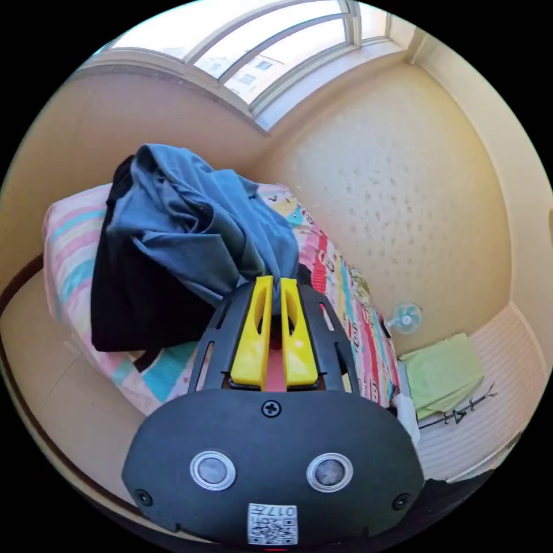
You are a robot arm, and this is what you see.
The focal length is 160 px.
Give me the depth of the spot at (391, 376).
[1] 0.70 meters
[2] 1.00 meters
2
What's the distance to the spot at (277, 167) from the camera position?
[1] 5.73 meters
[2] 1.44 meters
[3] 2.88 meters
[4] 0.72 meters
2
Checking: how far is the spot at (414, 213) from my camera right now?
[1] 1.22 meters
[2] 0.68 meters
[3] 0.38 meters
1
